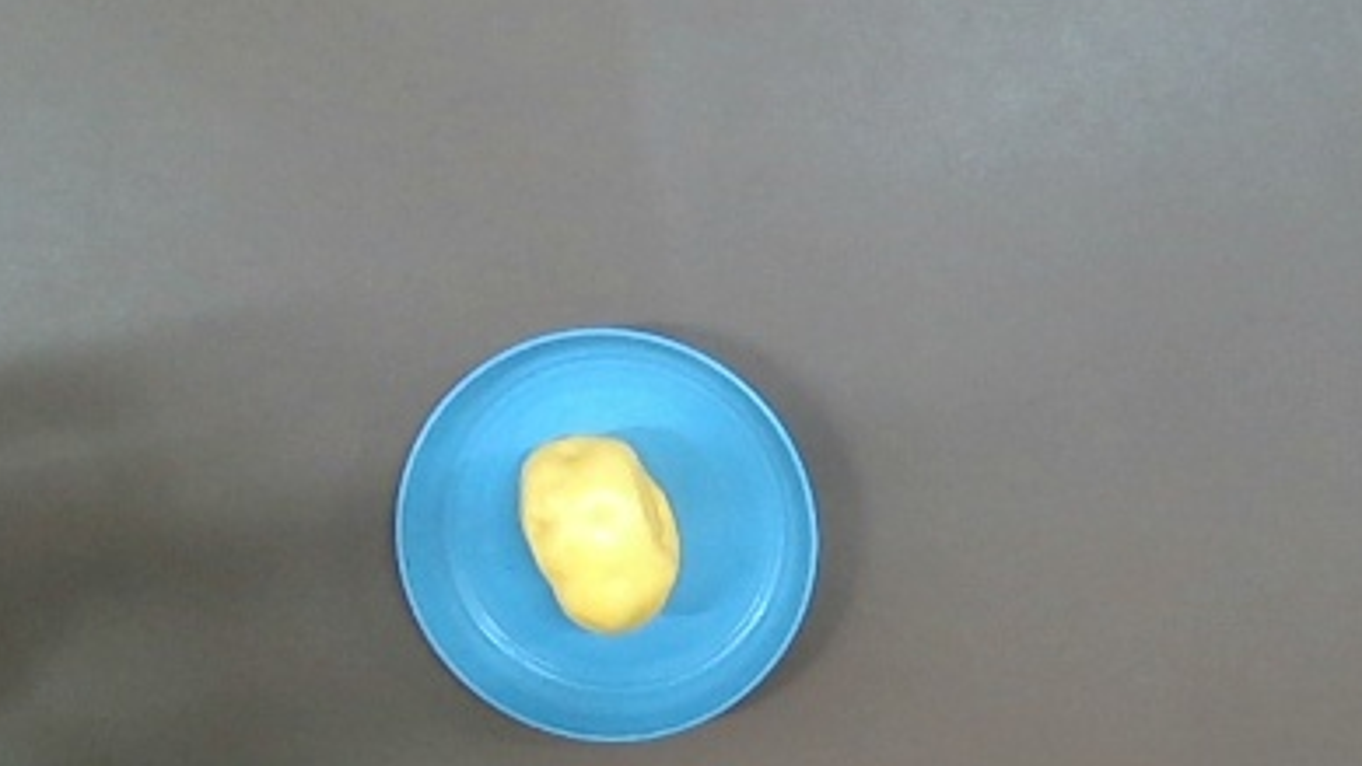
Input: Quick check: is the yellow-orange potato less than 140 mm wide? Write 1 for yes and 0 for no.
Output: 1
Input: Work out the camera-relative left/right, up/down and forward/back move that takes the yellow-orange potato at (603, 536) to the spot where the light-blue plate at (754, 610) is. Measure in millimetres.
Output: right by 62 mm, down by 38 mm, forward by 53 mm
